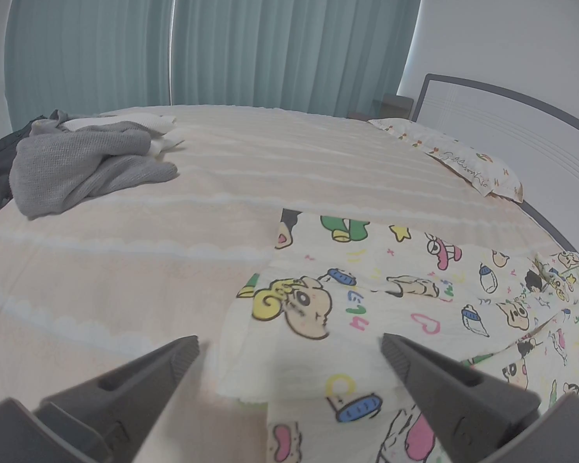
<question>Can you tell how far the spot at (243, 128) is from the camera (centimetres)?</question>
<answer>Approx. 51.1 cm</answer>
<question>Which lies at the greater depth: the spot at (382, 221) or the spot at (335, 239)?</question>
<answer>The spot at (382, 221)</answer>
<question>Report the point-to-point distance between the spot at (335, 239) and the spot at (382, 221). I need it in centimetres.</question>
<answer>Approx. 9.0 cm</answer>
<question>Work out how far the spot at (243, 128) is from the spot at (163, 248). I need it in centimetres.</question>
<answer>Approx. 47.0 cm</answer>
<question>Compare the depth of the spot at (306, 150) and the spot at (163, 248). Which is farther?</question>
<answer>The spot at (306, 150)</answer>
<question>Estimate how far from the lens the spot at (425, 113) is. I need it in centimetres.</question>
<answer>Approx. 103.6 cm</answer>
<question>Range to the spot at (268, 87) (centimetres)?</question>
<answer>Approx. 116.9 cm</answer>
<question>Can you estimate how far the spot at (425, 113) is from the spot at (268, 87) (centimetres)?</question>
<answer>Approx. 103.4 cm</answer>
